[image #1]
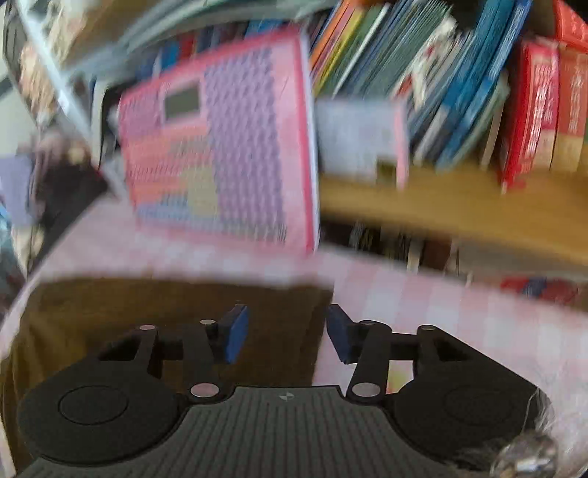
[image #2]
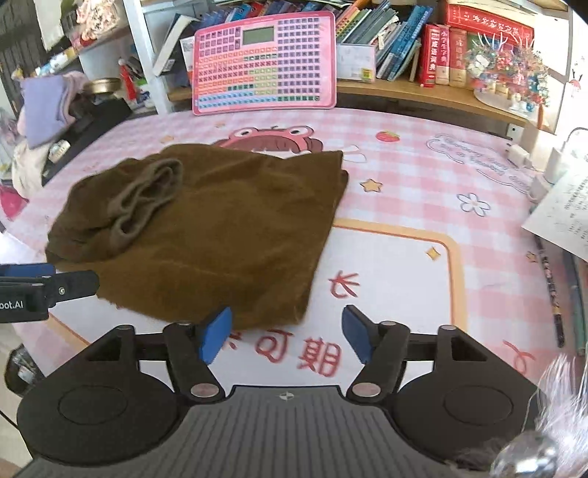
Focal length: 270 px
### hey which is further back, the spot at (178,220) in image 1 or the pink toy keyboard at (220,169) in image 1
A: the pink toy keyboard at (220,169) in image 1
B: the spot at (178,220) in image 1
B

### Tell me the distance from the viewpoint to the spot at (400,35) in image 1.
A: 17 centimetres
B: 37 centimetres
A

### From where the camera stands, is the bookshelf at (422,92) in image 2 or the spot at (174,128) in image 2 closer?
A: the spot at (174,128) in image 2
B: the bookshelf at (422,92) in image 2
B

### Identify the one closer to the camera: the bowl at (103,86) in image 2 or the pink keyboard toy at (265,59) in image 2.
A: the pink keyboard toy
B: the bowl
A

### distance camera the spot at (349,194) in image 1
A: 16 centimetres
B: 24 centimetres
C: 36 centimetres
B

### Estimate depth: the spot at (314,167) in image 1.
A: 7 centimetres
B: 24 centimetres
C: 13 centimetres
B

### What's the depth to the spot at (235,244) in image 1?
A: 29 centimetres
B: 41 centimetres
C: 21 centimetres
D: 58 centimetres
A

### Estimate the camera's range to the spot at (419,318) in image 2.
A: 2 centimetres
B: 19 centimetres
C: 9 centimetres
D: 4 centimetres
B

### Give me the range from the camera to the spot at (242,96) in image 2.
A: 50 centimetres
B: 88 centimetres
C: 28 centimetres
A

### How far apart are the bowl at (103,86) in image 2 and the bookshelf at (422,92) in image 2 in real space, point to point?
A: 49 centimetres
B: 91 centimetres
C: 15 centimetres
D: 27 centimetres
B

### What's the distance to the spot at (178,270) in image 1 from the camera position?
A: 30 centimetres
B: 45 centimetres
A

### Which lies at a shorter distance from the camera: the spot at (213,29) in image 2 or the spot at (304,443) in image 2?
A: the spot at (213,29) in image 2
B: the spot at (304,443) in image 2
B

